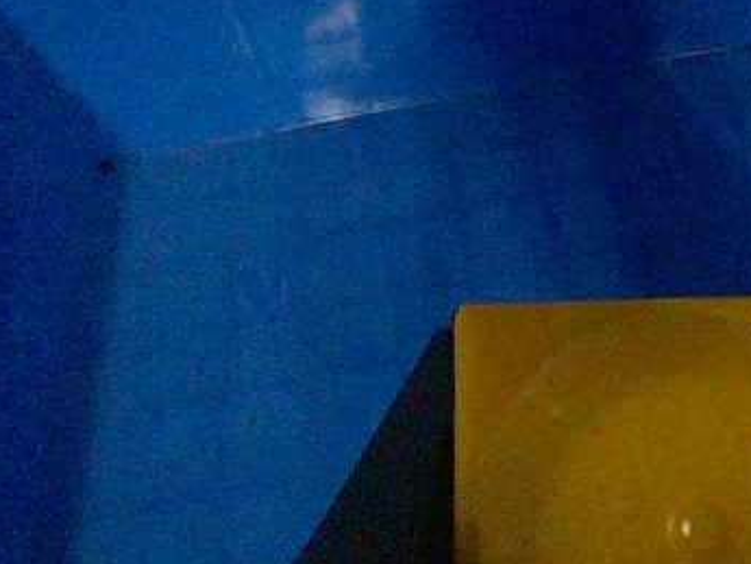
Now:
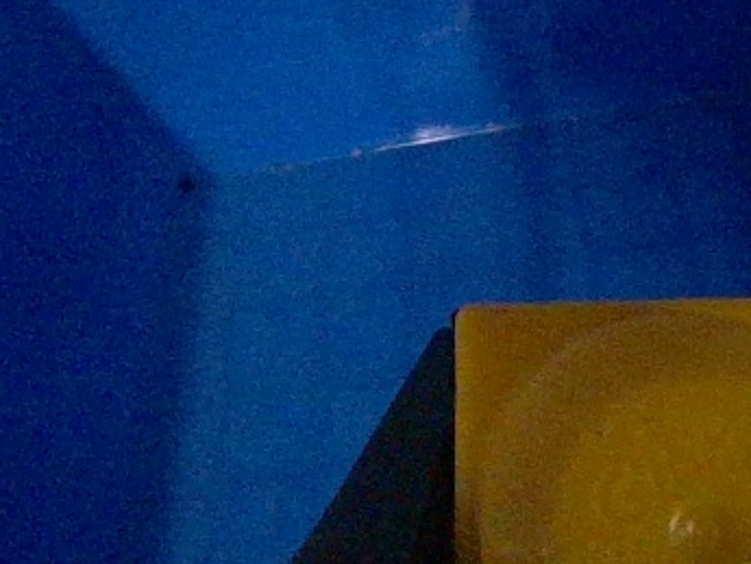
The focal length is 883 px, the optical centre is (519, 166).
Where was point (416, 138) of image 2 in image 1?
[313, 118]
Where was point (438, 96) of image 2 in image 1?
[336, 82]
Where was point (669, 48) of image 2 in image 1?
[532, 35]
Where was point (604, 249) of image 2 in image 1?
[484, 204]
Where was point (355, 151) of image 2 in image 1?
[258, 132]
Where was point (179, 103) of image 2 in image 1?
[101, 92]
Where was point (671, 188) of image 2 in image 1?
[539, 152]
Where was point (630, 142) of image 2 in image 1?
[503, 117]
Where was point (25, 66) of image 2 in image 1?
out of view
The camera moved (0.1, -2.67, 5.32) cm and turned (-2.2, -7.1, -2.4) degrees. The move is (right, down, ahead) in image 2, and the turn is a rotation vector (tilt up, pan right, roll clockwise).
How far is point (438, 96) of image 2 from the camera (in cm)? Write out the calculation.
Match in image 1: (336, 82)
Lens distortion: small
Without the rotation = (336, 82) rotated by (2.2, 7.1, 2.4) degrees = (452, 44)
Parallax in y = 44 − 96 = -52 px
Pixels from centre = 44 − 166 = -122 px
Depth = (focal length × move down − pixels from centre × move ahead) / parallax = (883 × (-2.67) − (-122) × 5.32) / (-52) = (-2357.61 − (-649.04)) / (-52) = -1708.57 / (-52) = 32.9 cm
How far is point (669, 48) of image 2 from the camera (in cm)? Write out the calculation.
Match in image 1: (532, 35)
Lens distortion: small
Without the rotation = (532, 35) rotated by (2.2, 7.1, 2.4) degrees = (649, 2)
Parallax in y = 2 − 48 = -46 px
Pixels from centre = 2 − 166 = -164 px
Depth = (focal length × move down − pixels from centre × move ahead) / parallax = (883 × (-2.67) − (-164) × 5.32) / (-46) = (-2357.61 − (-872.48)) / (-46) = -1485.13 / (-46) = 32.3 cm
